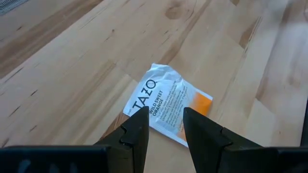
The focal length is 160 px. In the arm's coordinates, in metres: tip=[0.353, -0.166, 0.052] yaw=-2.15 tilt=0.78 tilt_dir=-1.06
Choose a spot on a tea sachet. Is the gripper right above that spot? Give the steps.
Tea sachet: at (167, 103)
Going straight down, the gripper lands at: (146, 121)
Offset right in the image ≈ 0.021 m
Offset up in the image ≈ 0.017 m
Image right, in the arm's axes = (cos(yaw), sin(yaw)) = (cos(-2.15), sin(-2.15)) = (-0.547, -0.837)
Image up, in the arm's axes = (-sin(yaw), cos(yaw)) = (0.837, -0.547)
Move = offset right × image right + offset up × image up = 0.021 × (-0.547, -0.837) + 0.017 × (0.837, -0.547) = (0.003, -0.027) m
Goal = tip + move = (0.353, -0.166) + (0.003, -0.027) = (0.356, -0.193) m
Length of the move = √(0.003² + (-0.027)²) = 0.027 m
Lined up (within 0.02 m)? 0.027 ≥ 0.02, so no
